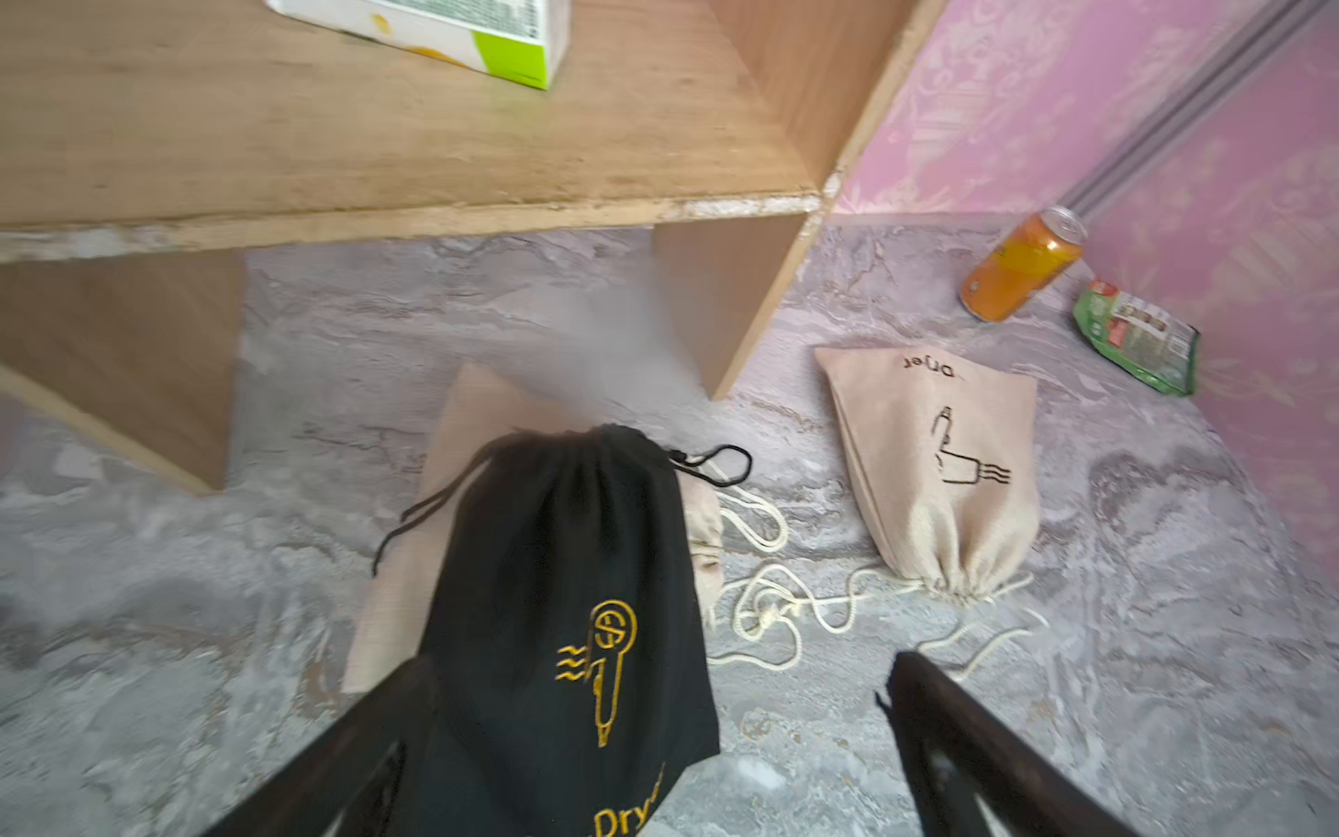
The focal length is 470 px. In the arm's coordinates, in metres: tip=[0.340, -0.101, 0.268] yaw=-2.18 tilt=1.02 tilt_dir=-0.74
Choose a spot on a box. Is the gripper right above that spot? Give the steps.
Box: pixel (448, 29)
Where the gripper would land: (597, 695)
Gap right in the image ≈ -0.101 m
Gap up in the image ≈ 0.255 m
Image right, in the arm's axes = (cos(yaw), sin(yaw)) = (cos(-2.18), sin(-2.18)) = (-0.572, -0.820)
Image up, in the arm's axes = (-sin(yaw), cos(yaw)) = (0.820, -0.572)
Move = gap right * image right + gap up * image up = -0.101 * (-0.572, -0.820) + 0.255 * (0.820, -0.572) = (0.267, -0.063) m
Target = tip + move = (0.340, -0.101) + (0.267, -0.063) = (0.607, -0.164) m
Distance to move = sqrt(0.267^2 + (-0.063)^2) = 0.274 m
Lined up (within 0.02 m)? 0.274 >= 0.02, so no
